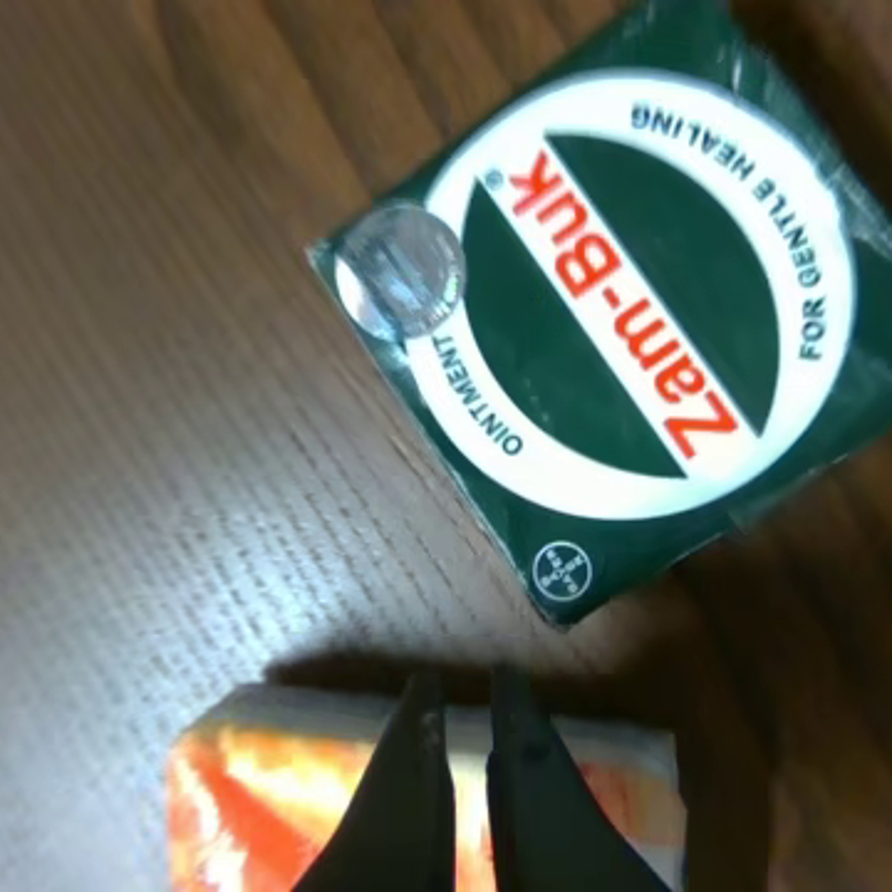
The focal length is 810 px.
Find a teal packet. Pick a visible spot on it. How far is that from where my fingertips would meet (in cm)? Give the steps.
Where the fingertips would meet: pixel (441, 737), depth ≈ 9.5 cm
Teal packet: pixel (657, 318), depth ≈ 10.1 cm
Ahead = object depth - fingertip depth = 10.1 - 9.5 = 0.6 cm
Right of the fingertips ≈ 2.7 cm
Down from the fingertips ≈ -5.0 cm
Total distance = √(ahead² + right² + down²) = √(0.6² + 2.7² + (-5.0)²) = 5.7 cm
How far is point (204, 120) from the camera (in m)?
0.143
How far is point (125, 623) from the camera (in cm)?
15.1
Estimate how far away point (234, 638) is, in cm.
14.5
